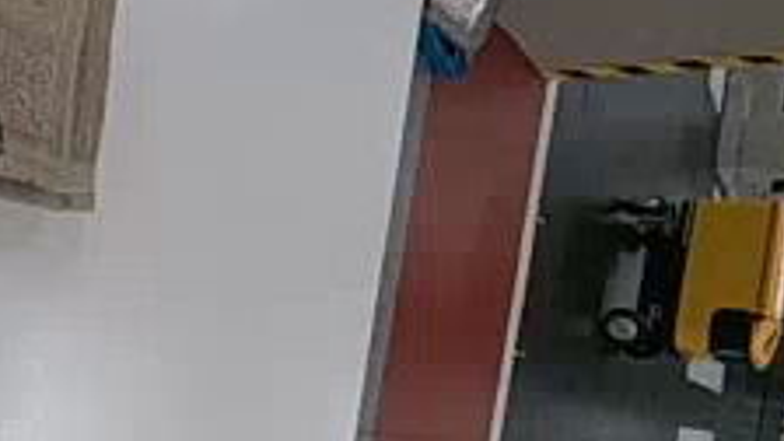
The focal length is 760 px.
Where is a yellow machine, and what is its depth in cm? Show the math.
Pixel: (701, 278)
Edge pixels: (693, 357), (705, 200)
Size in pixels = sqrt((705 - 693)^2 + (357 - 200)^2) = 157 px
Physical size ≈ 74.4 cm
Distance from the camera = focal length * physical size / size in pixels = 760 * 74.4 / 157 = 360.2 cm
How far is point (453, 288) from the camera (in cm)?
240.1
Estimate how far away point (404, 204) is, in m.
2.084
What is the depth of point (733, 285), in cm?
338.7
